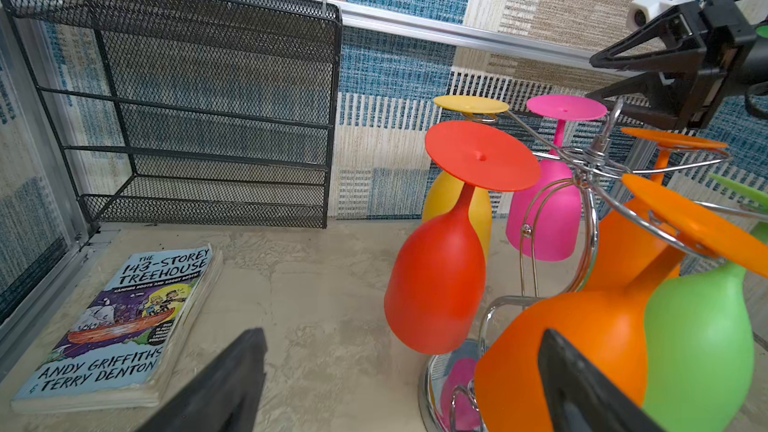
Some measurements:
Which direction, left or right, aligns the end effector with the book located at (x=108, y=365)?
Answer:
left
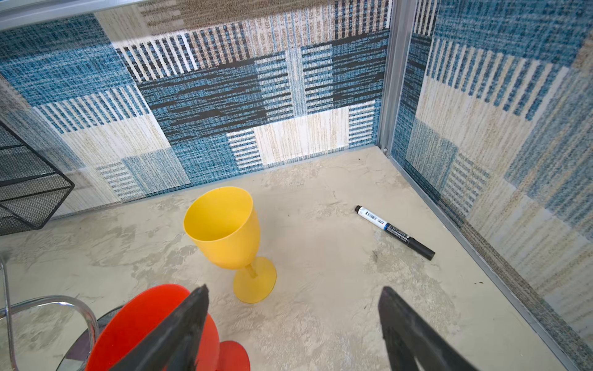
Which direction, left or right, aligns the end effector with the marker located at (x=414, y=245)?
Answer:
right
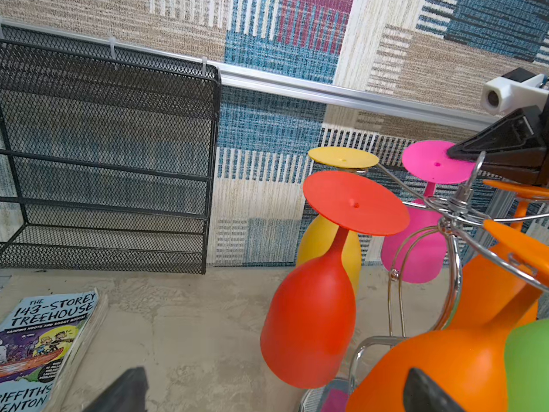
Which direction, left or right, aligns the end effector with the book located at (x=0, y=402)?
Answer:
left
